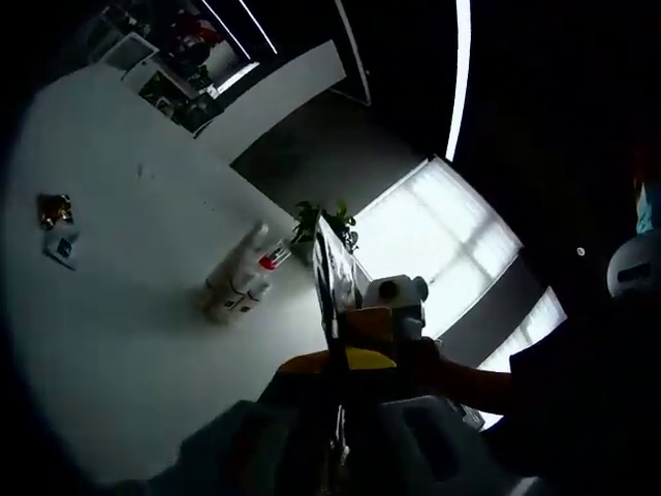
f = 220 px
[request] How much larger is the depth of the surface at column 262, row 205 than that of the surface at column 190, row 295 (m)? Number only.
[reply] 0.88
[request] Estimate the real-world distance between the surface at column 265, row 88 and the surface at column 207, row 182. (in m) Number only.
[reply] 2.34
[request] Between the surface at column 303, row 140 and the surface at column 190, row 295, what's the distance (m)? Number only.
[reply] 3.48
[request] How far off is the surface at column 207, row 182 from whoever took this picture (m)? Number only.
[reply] 0.66
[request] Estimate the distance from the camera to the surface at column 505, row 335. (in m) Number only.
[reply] 1.83
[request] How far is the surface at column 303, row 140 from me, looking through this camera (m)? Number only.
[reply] 3.24
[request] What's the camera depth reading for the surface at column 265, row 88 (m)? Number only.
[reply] 2.12
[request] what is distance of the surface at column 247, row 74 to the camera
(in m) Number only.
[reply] 2.13
